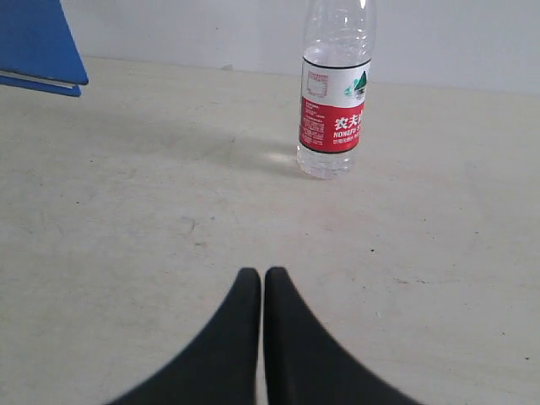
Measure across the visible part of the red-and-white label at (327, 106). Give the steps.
Physical size ≈ 6.0 cm
Edges: (301, 105), (363, 108)
Size in the image = √((363 − 301)² + (108 − 105)²) = 62 px
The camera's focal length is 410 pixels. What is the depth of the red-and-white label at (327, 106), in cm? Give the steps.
Distance from the camera = focal length × physical size ÷ size in the image = 410 × 6.0 ÷ 62 = 39.7 cm
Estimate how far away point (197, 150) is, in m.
0.49
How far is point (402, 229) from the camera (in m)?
0.38
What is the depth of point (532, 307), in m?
0.31
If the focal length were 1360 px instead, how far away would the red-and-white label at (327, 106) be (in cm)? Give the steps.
Distance from the camera = focal length × physical size ÷ size in the image = 1360 × 6.0 ÷ 62 = 131.6 cm
